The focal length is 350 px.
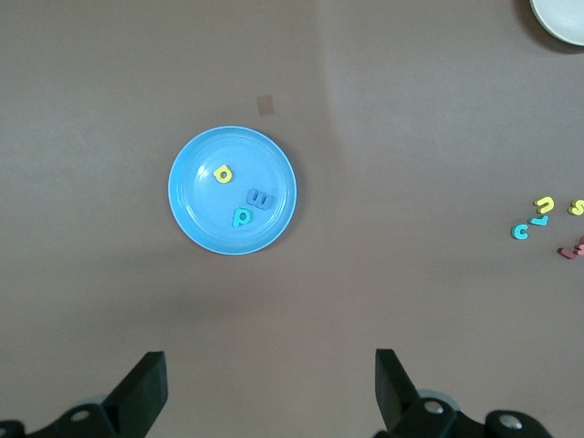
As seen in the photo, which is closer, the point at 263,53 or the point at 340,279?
the point at 263,53

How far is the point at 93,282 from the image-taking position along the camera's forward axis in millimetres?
589

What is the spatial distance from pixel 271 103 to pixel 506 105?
36.8 cm

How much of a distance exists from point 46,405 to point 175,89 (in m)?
0.591

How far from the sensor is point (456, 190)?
0.567 m

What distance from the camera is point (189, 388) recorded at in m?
0.615

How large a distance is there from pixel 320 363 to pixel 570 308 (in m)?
0.434

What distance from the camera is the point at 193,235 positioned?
1.829 ft

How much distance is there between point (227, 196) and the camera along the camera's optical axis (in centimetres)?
56.4

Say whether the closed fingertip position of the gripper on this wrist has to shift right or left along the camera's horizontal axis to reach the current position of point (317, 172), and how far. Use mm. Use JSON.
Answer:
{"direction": "right", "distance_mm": 46}

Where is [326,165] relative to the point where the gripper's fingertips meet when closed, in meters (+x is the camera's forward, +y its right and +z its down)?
(0.397, 0.060, -0.153)

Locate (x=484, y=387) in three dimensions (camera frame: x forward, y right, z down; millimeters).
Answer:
(614, 331, 288)

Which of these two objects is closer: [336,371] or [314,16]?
[314,16]

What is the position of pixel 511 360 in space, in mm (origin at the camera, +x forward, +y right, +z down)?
(607, 375, 239)

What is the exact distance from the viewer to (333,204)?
1.871ft

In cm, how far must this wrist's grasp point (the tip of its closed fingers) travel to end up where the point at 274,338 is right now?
45.9

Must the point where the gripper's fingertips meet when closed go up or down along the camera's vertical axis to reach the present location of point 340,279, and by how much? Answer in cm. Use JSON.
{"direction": "down", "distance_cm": 3.2}

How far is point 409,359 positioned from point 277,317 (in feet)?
0.785

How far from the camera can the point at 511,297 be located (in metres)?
0.591

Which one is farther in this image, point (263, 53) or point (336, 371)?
point (336, 371)

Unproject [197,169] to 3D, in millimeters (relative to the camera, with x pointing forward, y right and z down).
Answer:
(553, -152, -84)

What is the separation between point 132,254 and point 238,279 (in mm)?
180

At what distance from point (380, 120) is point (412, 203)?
14.1 centimetres

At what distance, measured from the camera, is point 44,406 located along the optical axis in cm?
62.0

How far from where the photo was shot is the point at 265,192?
56.3 centimetres
